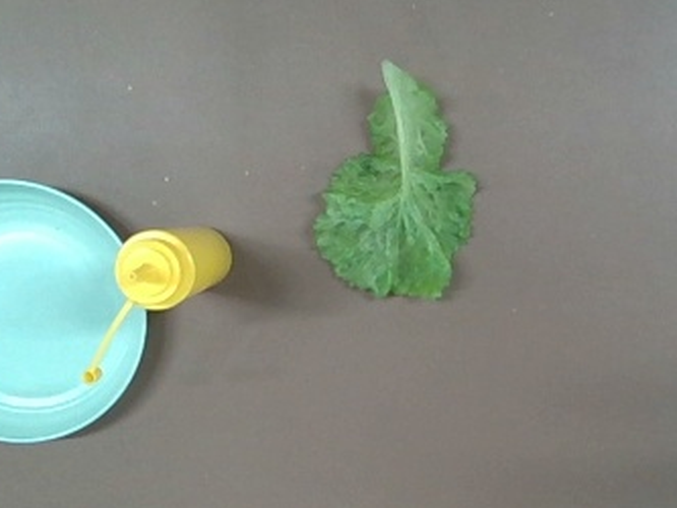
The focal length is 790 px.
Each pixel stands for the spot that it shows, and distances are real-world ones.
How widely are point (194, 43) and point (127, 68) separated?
5.4 cm

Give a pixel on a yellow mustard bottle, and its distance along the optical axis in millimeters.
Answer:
[171,269], 464 millimeters

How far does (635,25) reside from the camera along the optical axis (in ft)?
1.930

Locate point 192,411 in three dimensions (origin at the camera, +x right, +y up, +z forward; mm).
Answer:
(-115, -126, 627)

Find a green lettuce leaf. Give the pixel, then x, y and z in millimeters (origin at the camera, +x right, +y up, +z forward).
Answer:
[401, 208], at (48, 33, 591)

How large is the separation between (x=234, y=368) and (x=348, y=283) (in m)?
0.113

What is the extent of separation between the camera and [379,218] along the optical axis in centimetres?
59.4

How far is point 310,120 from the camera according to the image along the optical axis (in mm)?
607

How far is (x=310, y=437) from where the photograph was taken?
2.043ft

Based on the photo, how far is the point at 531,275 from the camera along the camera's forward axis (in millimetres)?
605

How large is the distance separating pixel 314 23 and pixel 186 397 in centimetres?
30.4

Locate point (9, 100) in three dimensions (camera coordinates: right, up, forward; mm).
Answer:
(-246, 114, 618)

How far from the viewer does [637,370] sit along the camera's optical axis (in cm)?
60.4

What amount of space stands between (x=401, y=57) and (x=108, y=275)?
276 mm

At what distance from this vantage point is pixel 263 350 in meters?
0.620

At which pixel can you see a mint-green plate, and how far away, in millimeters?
(9, 309), 623 millimeters

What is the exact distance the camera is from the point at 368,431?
620mm
